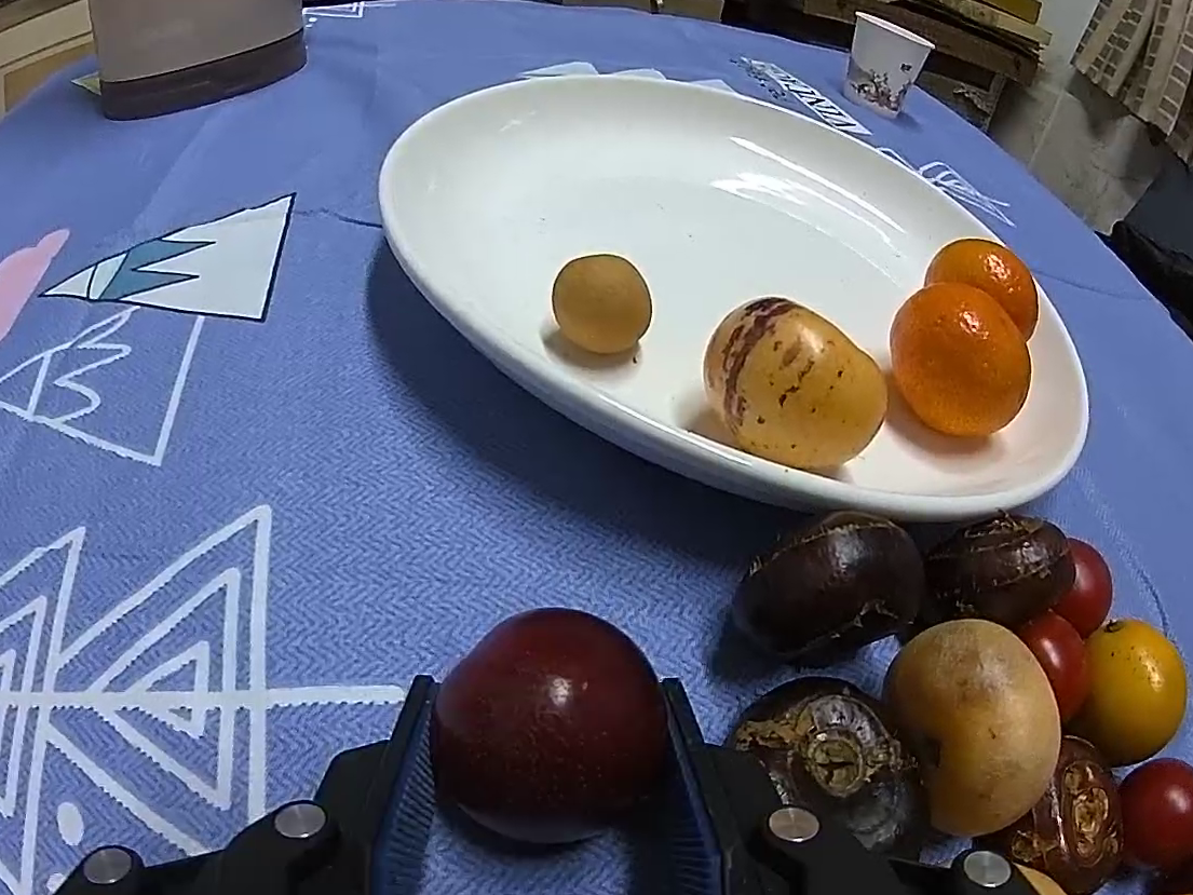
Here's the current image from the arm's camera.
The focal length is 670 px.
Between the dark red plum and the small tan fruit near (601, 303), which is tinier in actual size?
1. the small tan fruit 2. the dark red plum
1

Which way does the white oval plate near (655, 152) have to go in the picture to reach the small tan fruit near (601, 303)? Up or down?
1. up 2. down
2

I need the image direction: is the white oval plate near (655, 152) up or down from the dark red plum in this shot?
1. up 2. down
1

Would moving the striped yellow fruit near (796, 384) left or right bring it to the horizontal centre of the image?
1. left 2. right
1

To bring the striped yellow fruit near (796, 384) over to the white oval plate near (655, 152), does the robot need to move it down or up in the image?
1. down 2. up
2

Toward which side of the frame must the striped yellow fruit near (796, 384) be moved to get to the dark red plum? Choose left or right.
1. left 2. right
1

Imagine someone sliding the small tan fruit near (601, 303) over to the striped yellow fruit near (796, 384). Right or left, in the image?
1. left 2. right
2

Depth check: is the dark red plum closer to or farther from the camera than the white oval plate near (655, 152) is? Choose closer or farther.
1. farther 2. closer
2

